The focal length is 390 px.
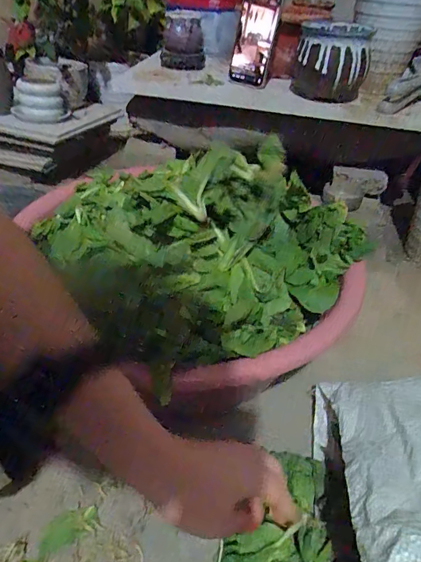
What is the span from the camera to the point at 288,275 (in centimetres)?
43.9

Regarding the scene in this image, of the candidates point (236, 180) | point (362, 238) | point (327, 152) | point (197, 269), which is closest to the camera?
point (197, 269)

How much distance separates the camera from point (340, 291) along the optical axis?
1.424 ft

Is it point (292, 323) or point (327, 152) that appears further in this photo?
point (327, 152)

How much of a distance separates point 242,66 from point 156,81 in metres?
0.183

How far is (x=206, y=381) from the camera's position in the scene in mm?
355

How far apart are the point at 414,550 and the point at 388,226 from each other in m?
0.617

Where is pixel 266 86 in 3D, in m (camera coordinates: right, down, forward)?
(0.108, -0.370, 0.751)

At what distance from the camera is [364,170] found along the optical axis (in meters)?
0.833

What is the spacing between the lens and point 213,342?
0.370 m

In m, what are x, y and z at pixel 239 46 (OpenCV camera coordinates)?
(0.054, -0.436, 0.736)

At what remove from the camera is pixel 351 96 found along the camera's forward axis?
2.590 feet

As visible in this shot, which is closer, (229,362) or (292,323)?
(229,362)

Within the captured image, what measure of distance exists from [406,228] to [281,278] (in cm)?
44.7

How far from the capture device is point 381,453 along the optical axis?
1.204 ft

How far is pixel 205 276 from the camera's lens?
400 millimetres

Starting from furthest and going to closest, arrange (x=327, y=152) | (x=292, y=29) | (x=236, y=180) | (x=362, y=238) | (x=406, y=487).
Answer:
(x=327, y=152) → (x=292, y=29) → (x=362, y=238) → (x=236, y=180) → (x=406, y=487)

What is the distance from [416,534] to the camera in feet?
0.871

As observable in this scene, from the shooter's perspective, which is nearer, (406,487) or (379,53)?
(406,487)

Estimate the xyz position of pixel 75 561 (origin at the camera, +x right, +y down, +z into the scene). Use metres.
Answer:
(-0.129, 0.268, 0.377)

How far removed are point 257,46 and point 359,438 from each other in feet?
2.190

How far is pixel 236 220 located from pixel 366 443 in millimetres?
258

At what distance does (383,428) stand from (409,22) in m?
0.741
